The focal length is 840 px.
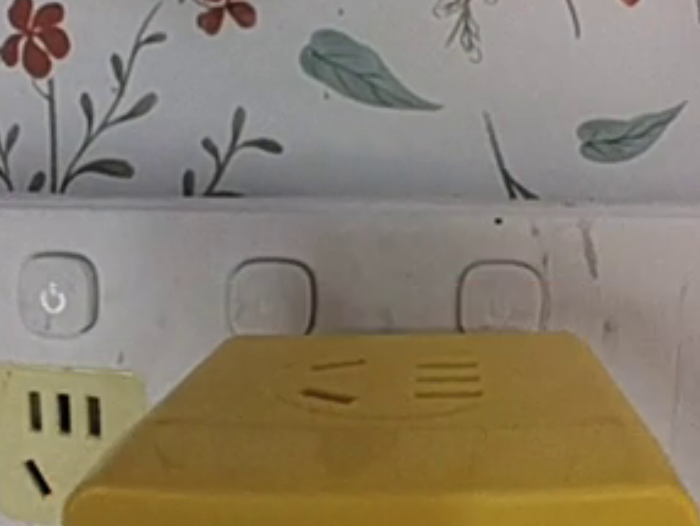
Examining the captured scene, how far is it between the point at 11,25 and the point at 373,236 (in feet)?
0.334

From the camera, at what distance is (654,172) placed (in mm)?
178

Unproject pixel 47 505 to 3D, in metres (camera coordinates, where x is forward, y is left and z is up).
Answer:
(0.158, 0.061, -0.050)

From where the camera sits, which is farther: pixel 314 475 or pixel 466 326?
pixel 466 326

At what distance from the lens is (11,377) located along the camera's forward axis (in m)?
0.156

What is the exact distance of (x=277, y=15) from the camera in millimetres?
178

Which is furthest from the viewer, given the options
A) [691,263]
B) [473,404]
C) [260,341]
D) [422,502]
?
[691,263]

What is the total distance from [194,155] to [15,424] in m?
0.069

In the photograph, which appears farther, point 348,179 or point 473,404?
point 348,179

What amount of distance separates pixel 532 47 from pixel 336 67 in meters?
0.043

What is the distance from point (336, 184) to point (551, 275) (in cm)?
5.3

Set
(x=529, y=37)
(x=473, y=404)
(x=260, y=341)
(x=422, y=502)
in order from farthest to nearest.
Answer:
(x=529, y=37), (x=260, y=341), (x=473, y=404), (x=422, y=502)

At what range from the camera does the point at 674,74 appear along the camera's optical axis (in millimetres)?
175

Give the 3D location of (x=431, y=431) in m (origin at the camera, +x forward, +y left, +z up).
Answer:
(0.085, -0.008, -0.018)

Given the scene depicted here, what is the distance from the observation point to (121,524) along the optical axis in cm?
7.2

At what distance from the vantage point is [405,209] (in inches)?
5.96

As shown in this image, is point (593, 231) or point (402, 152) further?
point (402, 152)

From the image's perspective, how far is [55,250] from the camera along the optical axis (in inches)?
6.05

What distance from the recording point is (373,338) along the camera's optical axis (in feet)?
0.407

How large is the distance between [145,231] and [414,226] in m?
0.050

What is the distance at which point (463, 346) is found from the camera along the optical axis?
120mm

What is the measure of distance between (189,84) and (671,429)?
4.91 inches

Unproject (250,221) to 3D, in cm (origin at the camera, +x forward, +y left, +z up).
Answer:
(15.2, 1.8, 0.8)
